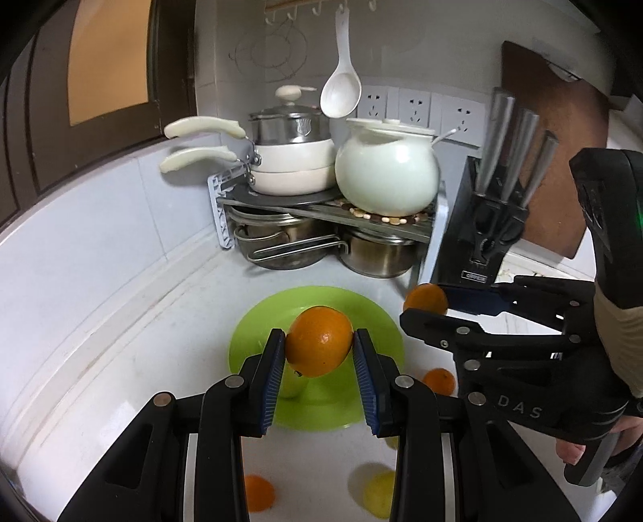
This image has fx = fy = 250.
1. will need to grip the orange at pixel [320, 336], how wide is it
Approximately 1.1 inches.
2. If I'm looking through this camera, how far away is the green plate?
Approximately 9.6 inches.
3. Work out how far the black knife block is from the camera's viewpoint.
Approximately 12.4 inches.
